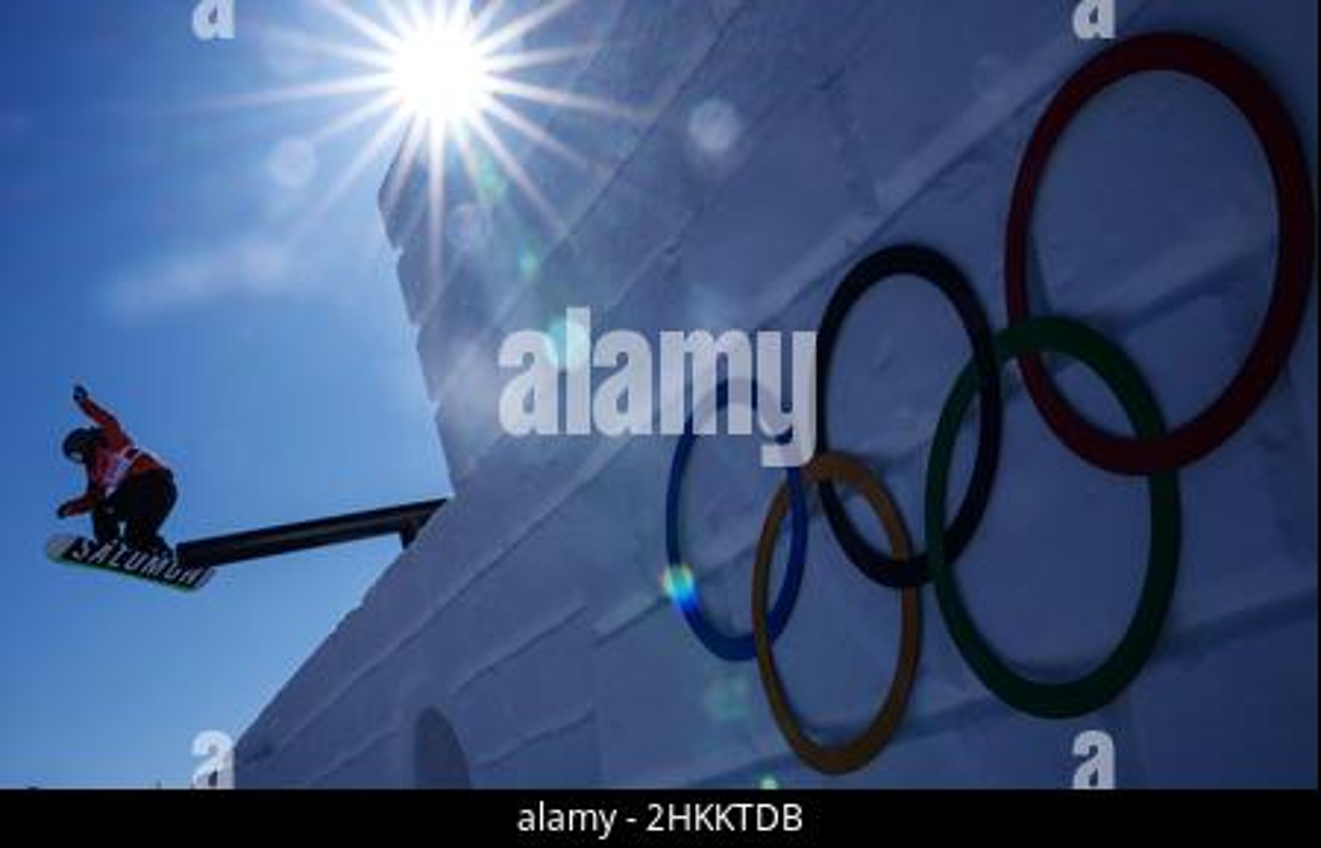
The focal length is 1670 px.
depth of the green ring located at (1158, 547) That's 15.2 ft.
What distance separates the olympic rings located at (1049, 403) from the camera? I'd estimate 16.4 ft.
How far into the scene is the surface at (1287, 447), counting from the camera? 14.4 ft, roughly.
How much farther from the camera is the surface at (700, 564) than the surface at (1119, 265)? by 6.6 ft
